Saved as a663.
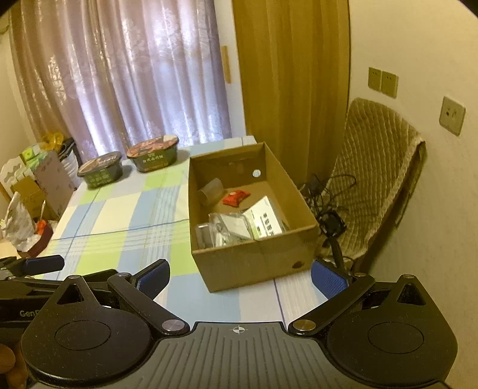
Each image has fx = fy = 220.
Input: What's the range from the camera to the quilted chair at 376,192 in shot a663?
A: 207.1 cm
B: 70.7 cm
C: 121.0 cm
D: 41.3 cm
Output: B
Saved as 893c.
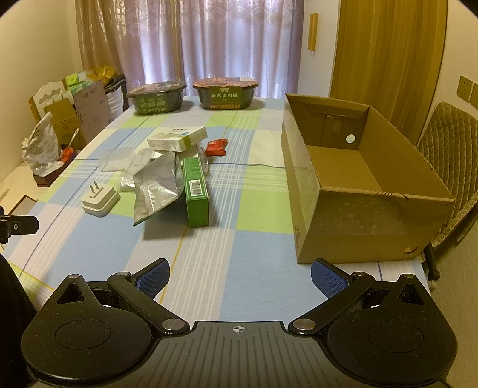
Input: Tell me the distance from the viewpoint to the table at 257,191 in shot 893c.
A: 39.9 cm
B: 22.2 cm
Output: A
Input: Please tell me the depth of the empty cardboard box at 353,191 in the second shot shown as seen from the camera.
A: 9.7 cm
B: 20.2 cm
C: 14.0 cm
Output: B
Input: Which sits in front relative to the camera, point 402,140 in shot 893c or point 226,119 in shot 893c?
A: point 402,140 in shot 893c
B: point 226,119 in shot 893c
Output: A
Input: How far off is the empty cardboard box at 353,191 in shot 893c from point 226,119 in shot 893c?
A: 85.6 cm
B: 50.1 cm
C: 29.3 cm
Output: B
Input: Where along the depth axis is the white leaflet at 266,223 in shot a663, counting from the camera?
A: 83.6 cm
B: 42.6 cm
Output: B
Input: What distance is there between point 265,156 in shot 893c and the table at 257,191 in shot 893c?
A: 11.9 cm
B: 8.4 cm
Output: A
